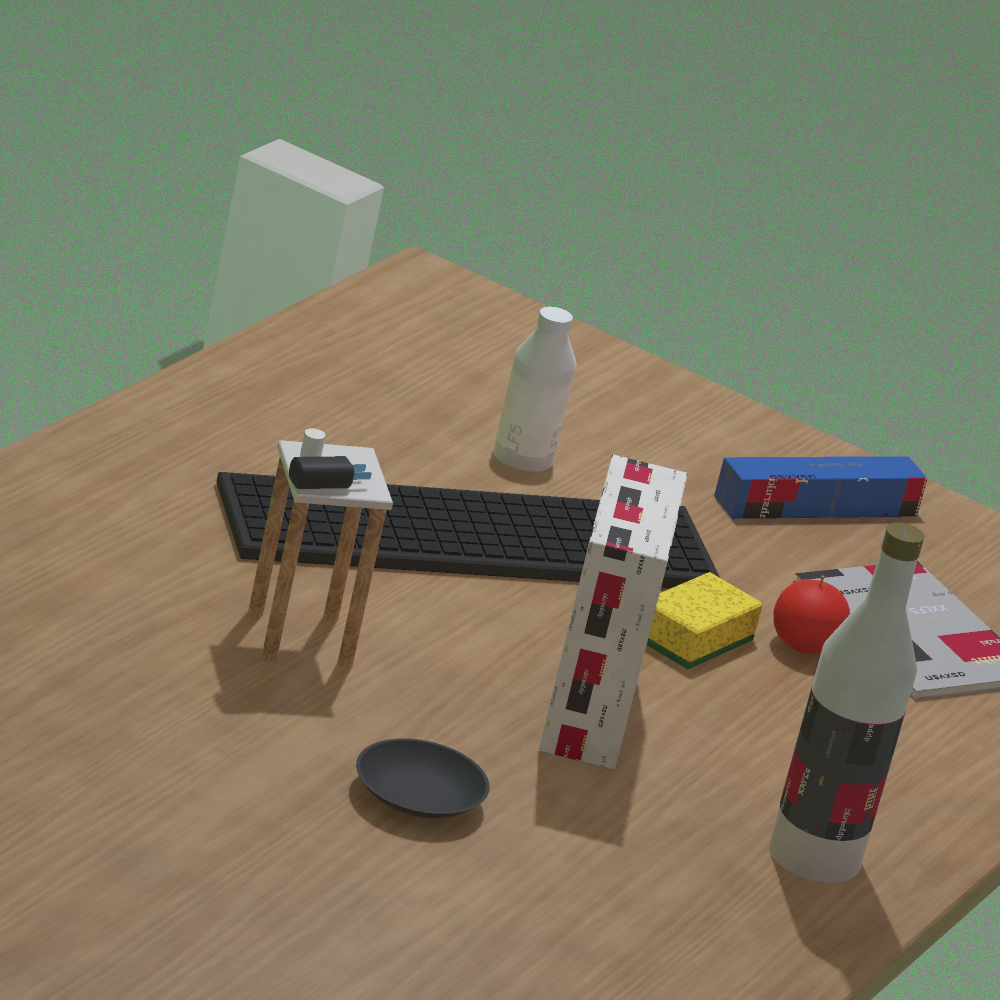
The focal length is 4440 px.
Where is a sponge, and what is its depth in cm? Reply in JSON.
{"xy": [702, 620], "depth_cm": 378.5}
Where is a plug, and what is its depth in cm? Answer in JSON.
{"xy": [325, 472], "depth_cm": 357.9}
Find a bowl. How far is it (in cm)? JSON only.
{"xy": [422, 777], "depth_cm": 353.7}
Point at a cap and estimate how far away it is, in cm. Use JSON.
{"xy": [312, 443], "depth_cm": 361.1}
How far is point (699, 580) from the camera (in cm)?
384.7
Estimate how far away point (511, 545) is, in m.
3.879
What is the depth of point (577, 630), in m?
3.562
